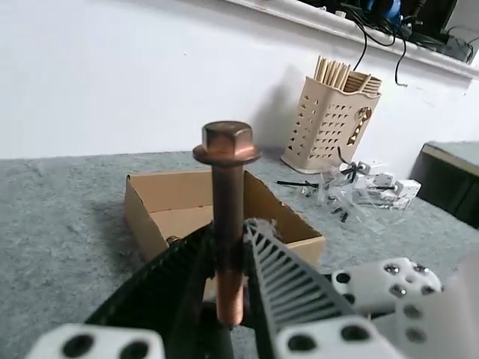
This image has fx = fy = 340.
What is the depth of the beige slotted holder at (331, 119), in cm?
61.2
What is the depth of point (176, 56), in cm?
49.4
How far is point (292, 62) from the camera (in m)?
0.631
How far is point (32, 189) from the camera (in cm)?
37.8
